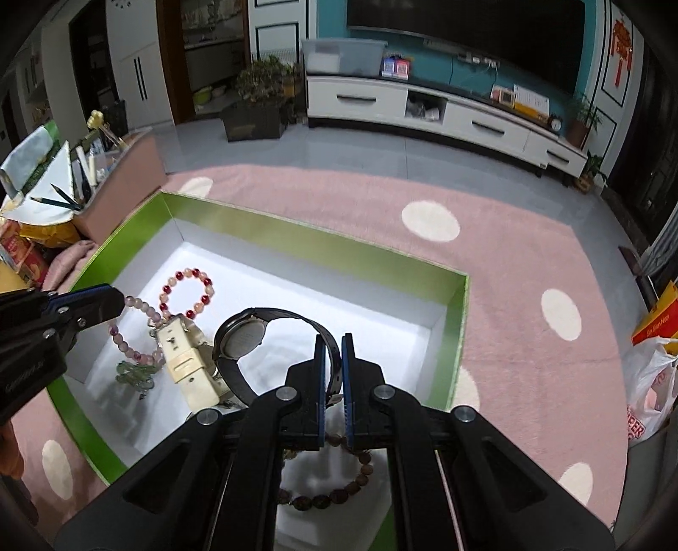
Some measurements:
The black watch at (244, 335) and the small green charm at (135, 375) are 127mm apart.
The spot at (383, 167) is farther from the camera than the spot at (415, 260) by 1087mm.
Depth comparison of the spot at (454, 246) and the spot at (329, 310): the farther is the spot at (454, 246).
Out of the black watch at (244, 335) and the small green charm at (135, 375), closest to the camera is the black watch.
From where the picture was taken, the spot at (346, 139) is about 1440mm away.
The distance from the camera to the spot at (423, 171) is 1236mm.
